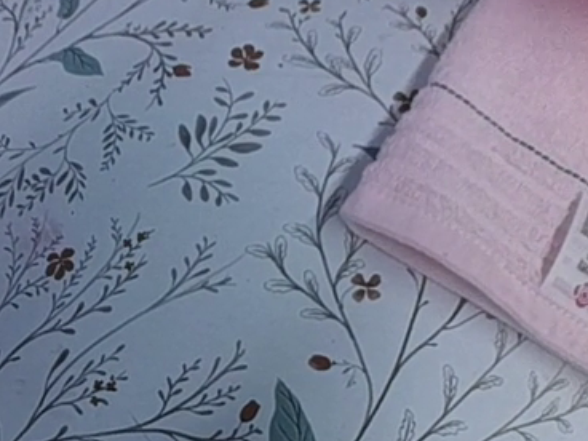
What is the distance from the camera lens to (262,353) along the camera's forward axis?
0.639 feet

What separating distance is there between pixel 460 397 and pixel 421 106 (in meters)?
0.11

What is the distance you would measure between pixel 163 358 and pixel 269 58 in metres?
0.14

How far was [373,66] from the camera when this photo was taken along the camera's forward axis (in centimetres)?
24.4

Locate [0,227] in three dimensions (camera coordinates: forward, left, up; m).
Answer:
(0.228, 0.136, -0.001)

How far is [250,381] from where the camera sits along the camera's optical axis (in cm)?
19.1

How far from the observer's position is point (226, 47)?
257 mm

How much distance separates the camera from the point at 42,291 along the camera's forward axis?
0.21 meters

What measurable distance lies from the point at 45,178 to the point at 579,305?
234 mm

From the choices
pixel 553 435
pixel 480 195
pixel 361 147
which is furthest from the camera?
pixel 361 147

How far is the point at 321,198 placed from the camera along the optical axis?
21.8 centimetres

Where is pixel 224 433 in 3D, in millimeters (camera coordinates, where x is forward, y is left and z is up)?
(184, 24, -76)

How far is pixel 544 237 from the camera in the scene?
194mm

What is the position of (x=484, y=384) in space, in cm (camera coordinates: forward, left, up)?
(18.4, -7.0, -5.8)

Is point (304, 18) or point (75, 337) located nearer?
point (75, 337)

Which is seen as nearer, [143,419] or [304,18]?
[143,419]

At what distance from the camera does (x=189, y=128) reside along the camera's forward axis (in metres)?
0.24

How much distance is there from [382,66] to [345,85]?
2.1 cm

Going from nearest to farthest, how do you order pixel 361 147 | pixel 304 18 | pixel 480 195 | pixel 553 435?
1. pixel 553 435
2. pixel 480 195
3. pixel 361 147
4. pixel 304 18

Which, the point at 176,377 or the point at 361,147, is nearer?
the point at 176,377

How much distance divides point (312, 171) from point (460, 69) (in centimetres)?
7.9

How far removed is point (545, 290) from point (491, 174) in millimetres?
49

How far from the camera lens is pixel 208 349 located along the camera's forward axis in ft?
0.65
